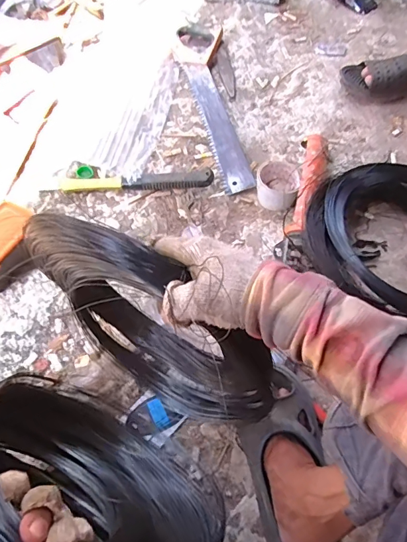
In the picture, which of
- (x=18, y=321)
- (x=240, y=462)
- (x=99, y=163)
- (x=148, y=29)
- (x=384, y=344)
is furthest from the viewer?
(x=148, y=29)

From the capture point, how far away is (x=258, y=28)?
100.4 centimetres

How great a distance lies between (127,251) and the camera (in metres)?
0.383

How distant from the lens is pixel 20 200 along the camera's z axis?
771 millimetres

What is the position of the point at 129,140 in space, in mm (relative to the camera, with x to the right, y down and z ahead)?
(-141, -250, 818)

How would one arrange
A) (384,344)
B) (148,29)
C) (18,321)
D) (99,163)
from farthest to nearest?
(148,29), (99,163), (18,321), (384,344)

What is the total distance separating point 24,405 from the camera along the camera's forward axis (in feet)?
1.805

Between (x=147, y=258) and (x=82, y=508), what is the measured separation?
1.151 feet

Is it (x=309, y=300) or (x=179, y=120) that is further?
(x=179, y=120)

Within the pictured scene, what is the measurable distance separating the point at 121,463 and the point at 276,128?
0.684 m

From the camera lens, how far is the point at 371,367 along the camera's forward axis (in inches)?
12.31

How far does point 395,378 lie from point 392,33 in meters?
0.974

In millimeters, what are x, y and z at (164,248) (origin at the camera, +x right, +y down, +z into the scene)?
(-36, -21, 402)

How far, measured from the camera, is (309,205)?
2.308ft

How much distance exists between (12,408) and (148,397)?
0.181 metres

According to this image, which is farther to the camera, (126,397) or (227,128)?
(227,128)

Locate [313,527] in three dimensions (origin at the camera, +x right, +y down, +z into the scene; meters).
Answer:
(0.125, 0.293, 0.489)

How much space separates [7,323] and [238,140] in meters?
0.534

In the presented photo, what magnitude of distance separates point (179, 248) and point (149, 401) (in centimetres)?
31.2

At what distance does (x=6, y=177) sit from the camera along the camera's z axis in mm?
801

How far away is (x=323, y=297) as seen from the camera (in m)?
0.338

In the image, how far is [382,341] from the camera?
311mm
